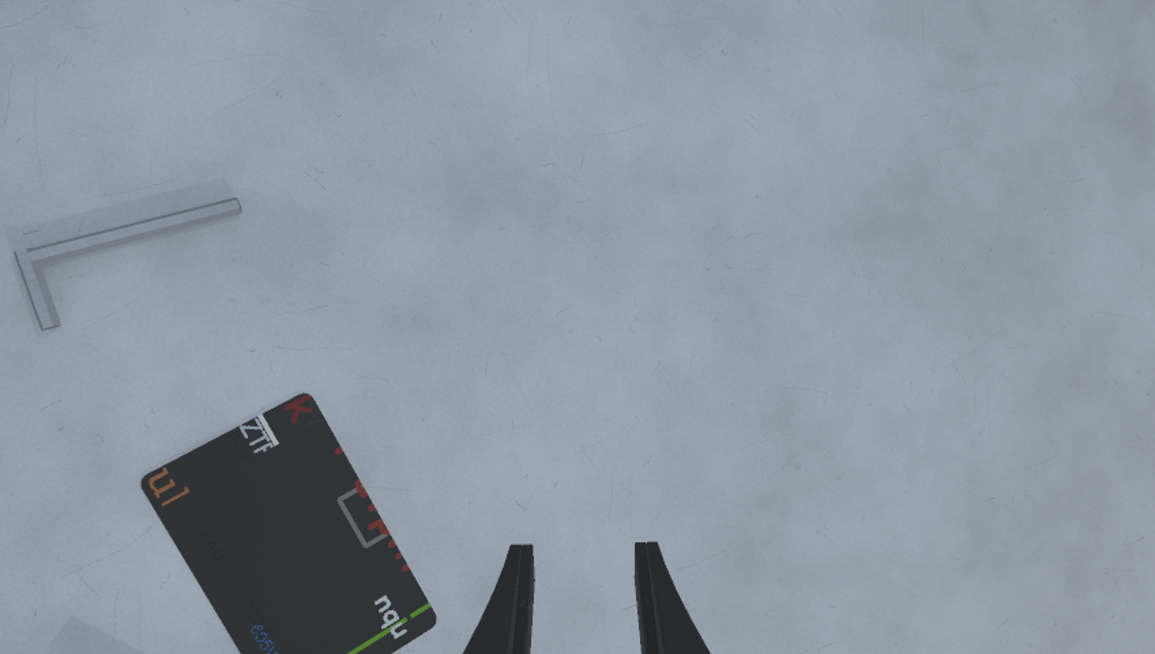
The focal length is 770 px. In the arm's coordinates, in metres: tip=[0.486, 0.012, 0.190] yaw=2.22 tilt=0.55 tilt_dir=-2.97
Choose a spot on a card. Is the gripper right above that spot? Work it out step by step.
Card: at (289, 540)
Spot straight below the gripper: (502, 480)
Gap right in the picture ≈ -0.067 m
Gap up in the picture ≈ -0.013 m
Picture right, in the arm's axes = (cos(yaw), sin(yaw)) = (cos(2.22), sin(2.22)) = (-0.605, 0.797)
Picture up, in the arm's axes = (-sin(yaw), cos(yaw)) = (-0.797, -0.605)
Move = gap right × picture right + gap up × picture up = -0.067 × (-0.605, 0.797) + (-0.013) × (-0.797, -0.605) = (0.051, -0.046) m
Goal = tip + move = (0.486, 0.012) + (0.051, -0.046) = (0.537, -0.034) m
Length of the move = √(0.051² + (-0.046)²) = 0.069 m
Lined up (within 0.02 m)? 0.069 ≥ 0.02, so no
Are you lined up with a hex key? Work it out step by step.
Hex key: at (102, 241)
Spot straight below the gripper: (502, 480)
Gap right in the picture ≈ -0.116 m
Gap up in the picture ≈ 0.078 m
Picture right, in the arm's axes = (cos(yaw), sin(yaw)) = (cos(2.22), sin(2.22)) = (-0.605, 0.797)
Picture up, in the arm's axes = (-sin(yaw), cos(yaw)) = (-0.797, -0.605)
Move = gap right × picture right + gap up × picture up = -0.116 × (-0.605, 0.797) + 0.078 × (-0.797, -0.605) = (0.008, -0.140) m
Goal = tip + move = (0.486, 0.012) + (0.008, -0.140) = (0.494, -0.128) m
Length of the move = √(0.008² + (-0.140)²) = 0.140 m
Lined up (within 0.02 m)? 0.140 ≥ 0.02, so no
